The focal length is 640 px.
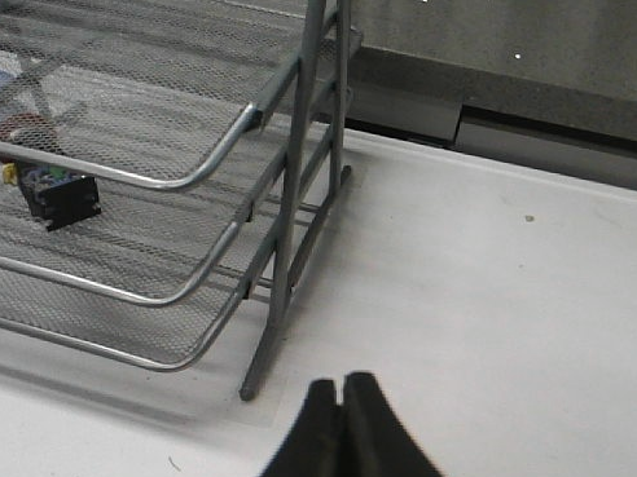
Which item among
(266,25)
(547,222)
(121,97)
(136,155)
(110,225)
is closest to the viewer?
(136,155)

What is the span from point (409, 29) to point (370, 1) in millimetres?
79

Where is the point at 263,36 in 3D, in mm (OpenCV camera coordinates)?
(-38, -140, 447)

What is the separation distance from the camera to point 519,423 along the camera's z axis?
0.41m

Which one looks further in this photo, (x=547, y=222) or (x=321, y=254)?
(x=547, y=222)

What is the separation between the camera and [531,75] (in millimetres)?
595

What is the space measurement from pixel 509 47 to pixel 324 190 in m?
0.25

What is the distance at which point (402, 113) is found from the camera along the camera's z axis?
65.0 centimetres

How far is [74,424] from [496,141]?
18.38 inches

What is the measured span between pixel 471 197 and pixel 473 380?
219 millimetres

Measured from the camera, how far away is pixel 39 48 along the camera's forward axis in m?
0.41

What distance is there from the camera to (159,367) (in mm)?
359

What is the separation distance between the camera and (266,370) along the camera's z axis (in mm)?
421

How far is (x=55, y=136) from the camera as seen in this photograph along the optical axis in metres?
0.33

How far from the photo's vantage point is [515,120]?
627mm

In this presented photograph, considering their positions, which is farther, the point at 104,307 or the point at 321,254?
the point at 321,254

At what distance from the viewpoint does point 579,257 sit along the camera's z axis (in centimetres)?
54.2

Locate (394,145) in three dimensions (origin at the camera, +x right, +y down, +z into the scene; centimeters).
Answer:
(7.8, -9.6, 65.5)

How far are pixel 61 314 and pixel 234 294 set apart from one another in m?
0.14

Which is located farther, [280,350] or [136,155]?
[280,350]

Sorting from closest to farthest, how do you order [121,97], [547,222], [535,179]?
1. [121,97]
2. [547,222]
3. [535,179]

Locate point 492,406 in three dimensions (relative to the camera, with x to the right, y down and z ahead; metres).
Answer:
(0.114, 0.111, 0.415)

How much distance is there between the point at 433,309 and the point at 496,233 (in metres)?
0.12
